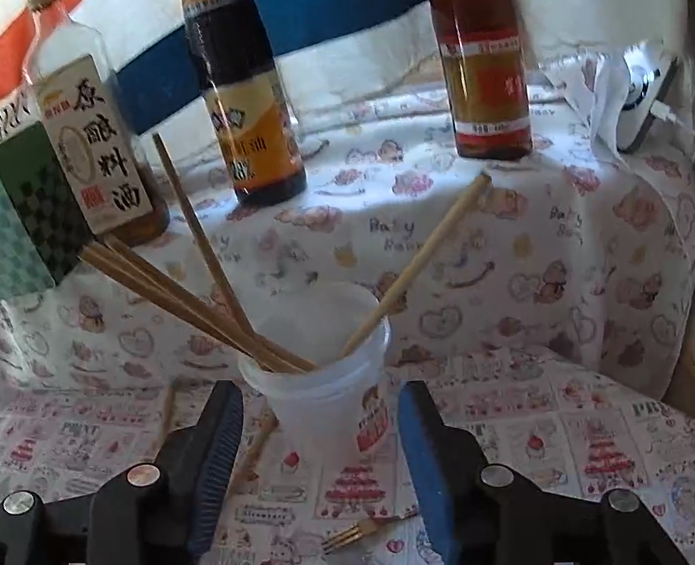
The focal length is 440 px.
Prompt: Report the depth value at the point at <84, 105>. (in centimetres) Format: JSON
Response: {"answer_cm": 26.7}

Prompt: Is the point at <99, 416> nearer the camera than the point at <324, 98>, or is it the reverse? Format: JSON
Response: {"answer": "point at <324, 98>"}

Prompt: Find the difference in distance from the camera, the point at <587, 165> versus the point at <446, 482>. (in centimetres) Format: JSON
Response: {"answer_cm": 20.8}

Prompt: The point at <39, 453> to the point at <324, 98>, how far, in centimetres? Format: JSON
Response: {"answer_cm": 42.4}

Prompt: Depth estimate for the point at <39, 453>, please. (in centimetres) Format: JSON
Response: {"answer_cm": 33.9}

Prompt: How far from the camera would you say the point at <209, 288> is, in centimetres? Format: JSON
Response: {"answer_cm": 33.5}

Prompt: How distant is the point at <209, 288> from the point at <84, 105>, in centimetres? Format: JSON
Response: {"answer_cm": 17.7}

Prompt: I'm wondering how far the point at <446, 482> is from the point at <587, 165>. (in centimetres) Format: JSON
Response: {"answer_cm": 29.0}

